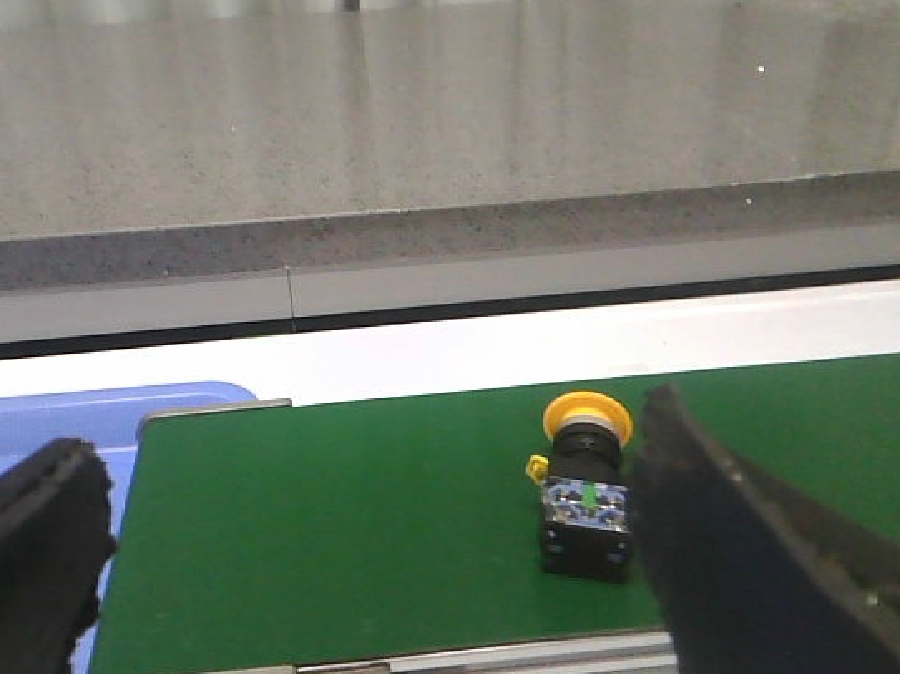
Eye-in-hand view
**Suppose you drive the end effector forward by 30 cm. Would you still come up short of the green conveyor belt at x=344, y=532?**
No

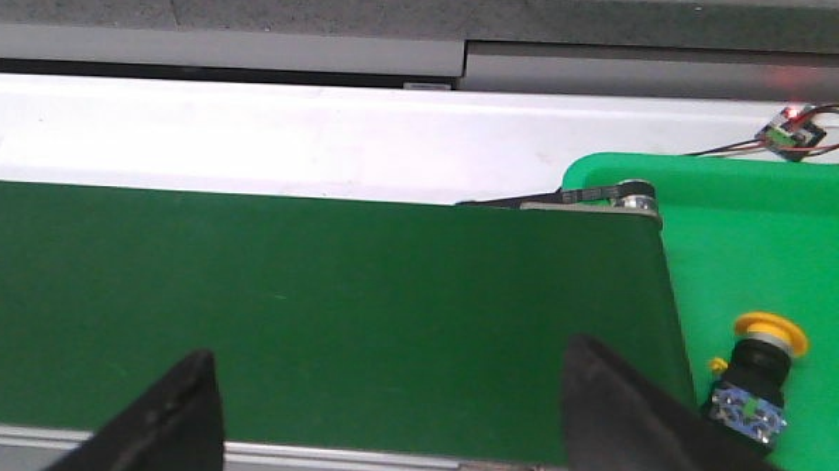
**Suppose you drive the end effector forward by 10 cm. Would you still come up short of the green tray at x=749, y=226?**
Yes

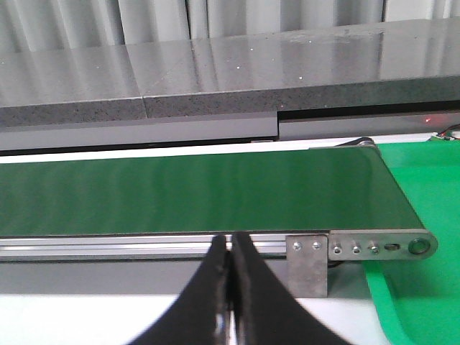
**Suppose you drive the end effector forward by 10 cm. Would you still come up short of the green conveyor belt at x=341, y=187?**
Yes

